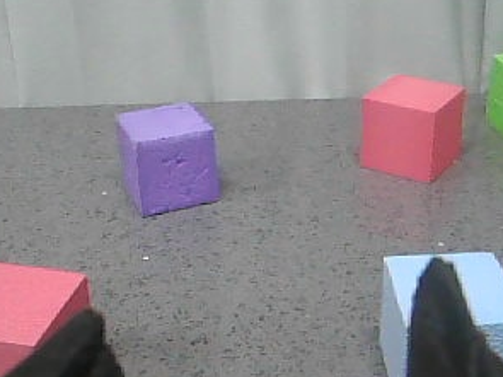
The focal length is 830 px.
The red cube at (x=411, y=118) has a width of 78 mm.
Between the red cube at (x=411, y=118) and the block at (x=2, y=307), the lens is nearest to the block.
